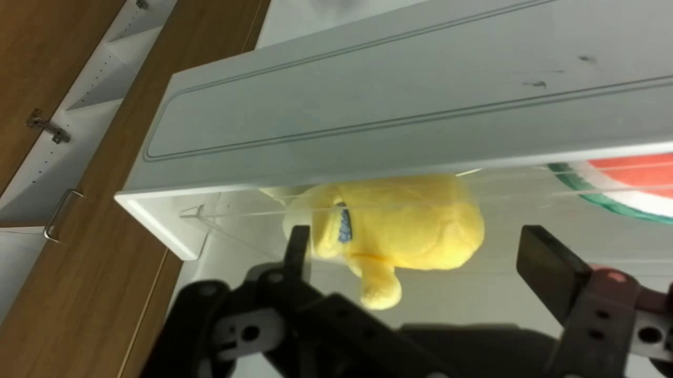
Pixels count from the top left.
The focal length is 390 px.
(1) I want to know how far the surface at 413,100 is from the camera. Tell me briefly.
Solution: Roughly 15.0 cm from the viewpoint.
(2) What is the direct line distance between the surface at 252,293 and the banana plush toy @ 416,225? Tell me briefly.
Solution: Best guess: 7.9 cm.
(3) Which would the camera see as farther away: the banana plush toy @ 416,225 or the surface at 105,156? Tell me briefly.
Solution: The surface at 105,156.
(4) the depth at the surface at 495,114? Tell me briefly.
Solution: Around 13.1 cm.
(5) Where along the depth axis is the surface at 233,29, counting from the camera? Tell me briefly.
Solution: 96.9 cm, roughly.
